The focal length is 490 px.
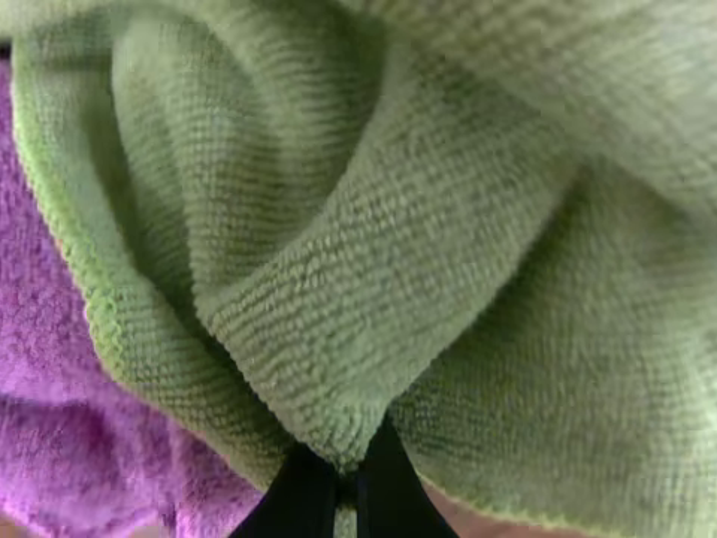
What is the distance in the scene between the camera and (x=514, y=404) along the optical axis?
0.10 m

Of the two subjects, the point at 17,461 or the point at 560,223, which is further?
the point at 17,461

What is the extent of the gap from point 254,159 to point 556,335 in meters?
0.07

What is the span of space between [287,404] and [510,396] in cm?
4.9

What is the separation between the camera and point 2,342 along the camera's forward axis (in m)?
0.10

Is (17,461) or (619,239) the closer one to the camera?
(619,239)

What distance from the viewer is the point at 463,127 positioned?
7.7cm

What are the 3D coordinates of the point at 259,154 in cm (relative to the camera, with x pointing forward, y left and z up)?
(8.9, 1.8, 2.1)

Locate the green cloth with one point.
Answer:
[471,269]

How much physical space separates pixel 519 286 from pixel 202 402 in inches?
2.48

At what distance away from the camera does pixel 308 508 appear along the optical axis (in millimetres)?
61

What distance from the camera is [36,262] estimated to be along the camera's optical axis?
103mm

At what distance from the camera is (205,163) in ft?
0.29

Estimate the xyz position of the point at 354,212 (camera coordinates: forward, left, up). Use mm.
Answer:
(75, 1, 9)

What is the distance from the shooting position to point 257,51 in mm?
88

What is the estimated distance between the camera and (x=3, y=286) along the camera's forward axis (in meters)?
0.10

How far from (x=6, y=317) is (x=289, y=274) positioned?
0.233 ft
